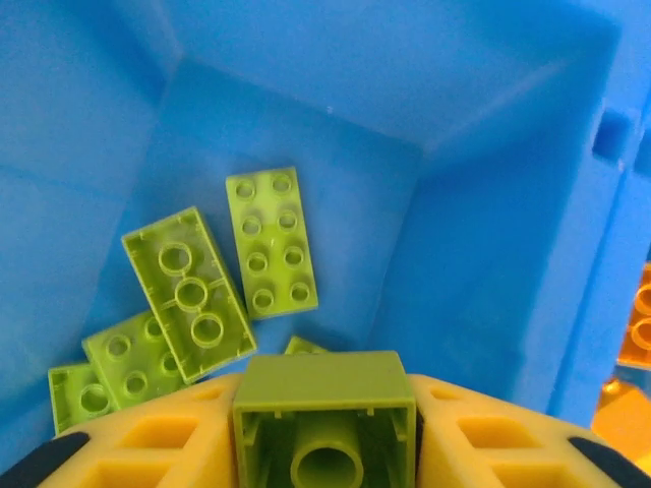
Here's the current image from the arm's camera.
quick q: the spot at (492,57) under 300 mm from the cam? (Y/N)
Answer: Y
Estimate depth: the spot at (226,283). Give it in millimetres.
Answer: 165 mm
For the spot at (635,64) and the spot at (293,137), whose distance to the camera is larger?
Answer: the spot at (293,137)
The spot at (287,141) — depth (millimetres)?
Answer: 188 mm
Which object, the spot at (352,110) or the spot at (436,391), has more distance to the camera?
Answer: the spot at (352,110)
